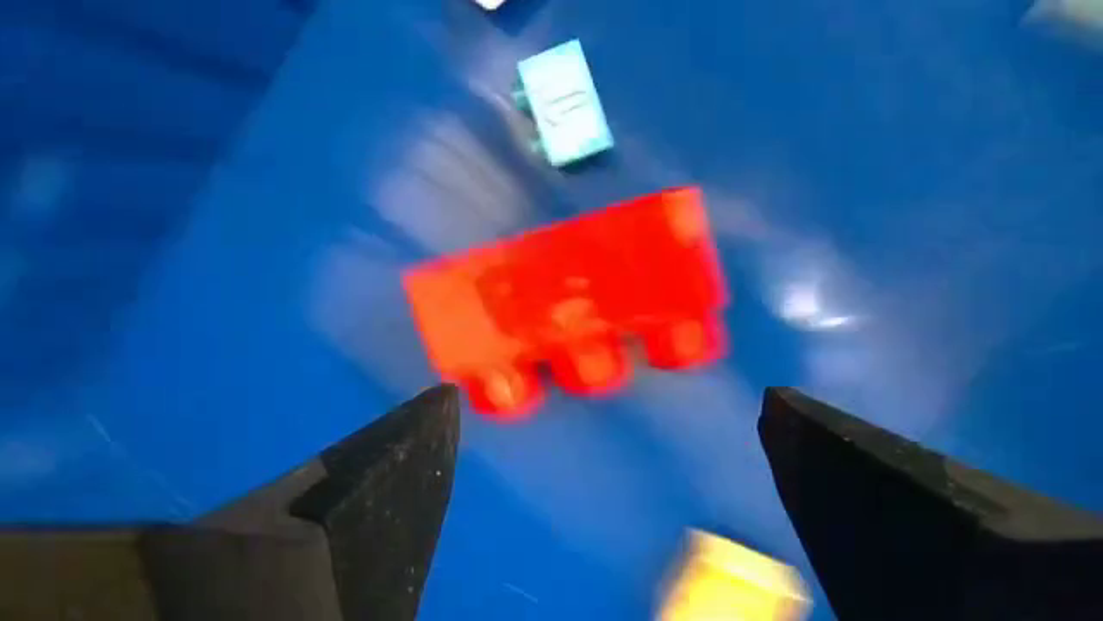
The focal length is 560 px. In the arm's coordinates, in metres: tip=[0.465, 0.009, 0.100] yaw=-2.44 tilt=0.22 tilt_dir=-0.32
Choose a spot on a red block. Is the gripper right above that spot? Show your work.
Red block: pixel (569, 301)
Spot straight below the gripper: (620, 331)
Gap right in the picture ≈ -0.016 m
Gap up in the picture ≈ 0.010 m
Picture right, in the arm's axes = (cos(yaw), sin(yaw)) = (cos(-2.44), sin(-2.44)) = (-0.764, -0.645)
Picture up, in the arm's axes = (-sin(yaw), cos(yaw)) = (0.645, -0.764)
Move = gap right × picture right + gap up × picture up = -0.016 × (-0.764, -0.645) + 0.010 × (0.645, -0.764) = (0.019, 0.003) m
Goal = tip + move = (0.465, 0.009) + (0.019, 0.003) = (0.484, 0.012) m
Distance to move = √(0.019² + 0.003²) = 0.019 m
Lined up (within 0.02 m)? 0.019 < 0.02, so yes
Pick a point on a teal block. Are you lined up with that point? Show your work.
Teal block: pixel (564, 104)
Spot straight below the gripper: (620, 331)
Gap right in the picture ≈ -0.021 m
Gap up in the picture ≈ 0.074 m
Picture right, in the arm's axes = (cos(yaw), sin(yaw)) = (cos(-2.44), sin(-2.44)) = (-0.764, -0.645)
Picture up, in the arm's axes = (-sin(yaw), cos(yaw)) = (0.645, -0.764)
Move = gap right × picture right + gap up × picture up = -0.021 × (-0.764, -0.645) + 0.074 × (0.645, -0.764) = (0.064, -0.043) m
Goal = tip + move = (0.465, 0.009) + (0.064, -0.043) = (0.529, -0.034) m
Distance to move = √(0.064² + (-0.043)²) = 0.077 m
Lined up (within 0.02 m)? 0.077 ≥ 0.02, so no
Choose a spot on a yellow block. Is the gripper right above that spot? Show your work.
Yellow block: pixel (733, 578)
Spot straight below the gripper: (620, 331)
Gap right in the picture ≈ 0.045 m
Gap up in the picture ≈ -0.097 m
Picture right, in the arm's axes = (cos(yaw), sin(yaw)) = (cos(-2.44), sin(-2.44)) = (-0.764, -0.645)
Picture up, in the arm's axes = (-sin(yaw), cos(yaw)) = (0.645, -0.764)
Move = gap right × picture right + gap up × picture up = 0.045 × (-0.764, -0.645) + (-0.097) × (0.645, -0.764) = (-0.097, 0.045) m
Goal = tip + move = (0.465, 0.009) + (-0.097, 0.045) = (0.368, 0.054) m
Distance to move = √((-0.097)² + 0.045²) = 0.107 m
Lined up (within 0.02 m)? 0.107 ≥ 0.02, so no
